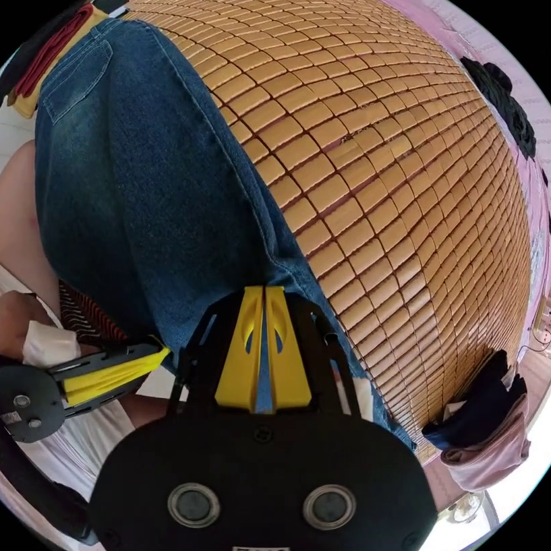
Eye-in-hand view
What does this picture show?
A black gripper with yellow fingers is at a pair of blue jeans lying on a tan tiled mat, with other clothes around the edges and a second gripper at the left.
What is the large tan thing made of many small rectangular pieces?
It is a mat, which looks like a bamboo tile sleeping mat.
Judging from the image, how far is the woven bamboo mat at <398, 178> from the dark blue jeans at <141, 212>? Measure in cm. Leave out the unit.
29.4
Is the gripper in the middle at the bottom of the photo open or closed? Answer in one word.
Closed
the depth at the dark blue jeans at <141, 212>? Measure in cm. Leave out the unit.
14.8
